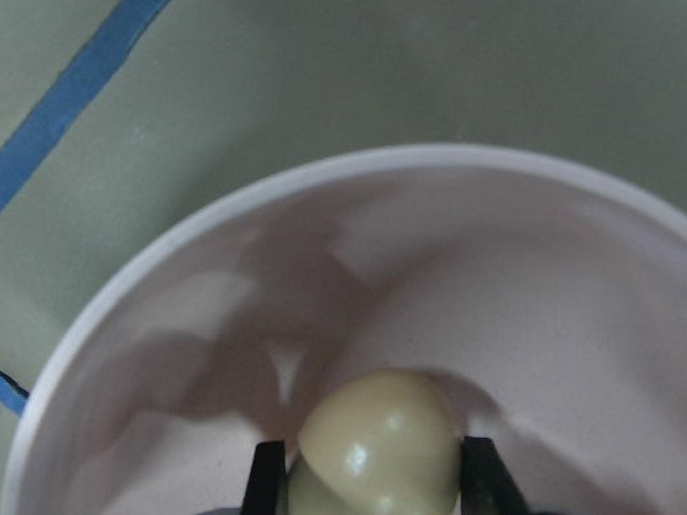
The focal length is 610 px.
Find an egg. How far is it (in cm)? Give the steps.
Pixel: (375, 468)
Endpoints: (290, 471), (458, 471)
Apparent size = 458 - 290 = 168 px
True size: about 4.1 cm
Distance = focal length * true size / apparent size = 610 * 4.1 / 168 = 14.9 cm
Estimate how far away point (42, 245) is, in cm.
16.4
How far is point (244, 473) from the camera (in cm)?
16.8
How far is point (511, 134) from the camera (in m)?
0.16
